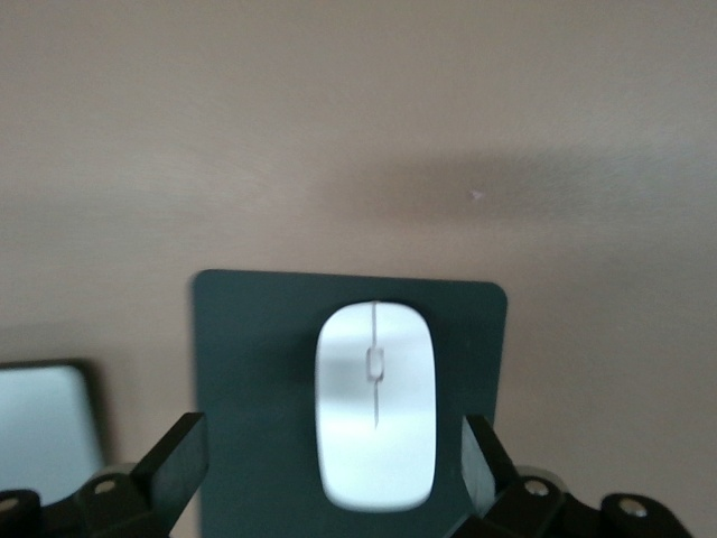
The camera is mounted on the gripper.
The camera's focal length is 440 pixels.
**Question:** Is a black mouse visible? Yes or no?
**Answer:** no

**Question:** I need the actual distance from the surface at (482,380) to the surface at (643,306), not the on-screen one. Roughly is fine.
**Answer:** 4 inches

